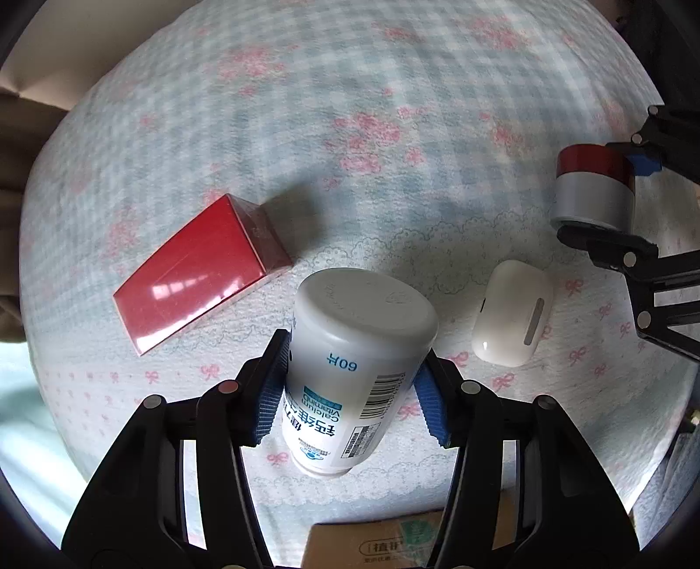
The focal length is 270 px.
Tell me the distance between pixel (196,79) and the glossy red carton seen at (197,280). (in millimeters) A rough figure will do.
Answer: 159
In this picture, how far from the camera is pixel (462,190), in millimeters? A rough figure will do.
Answer: 134
How far does the glossy red carton seen at (197,280) lie from the point of view of this shot, in millimeters? A rough figure will do.
Answer: 108
I want to know how far pixel (320,400) is from the camera. (in millimeters) A rough figure will do.
Answer: 81
Give the depth of pixel (423,241) relative to the camera. (in millimeters) A rough figure will do.
Answer: 137
depth of pixel (389,433)
(in millimeters) A rough figure will do.
Answer: 140
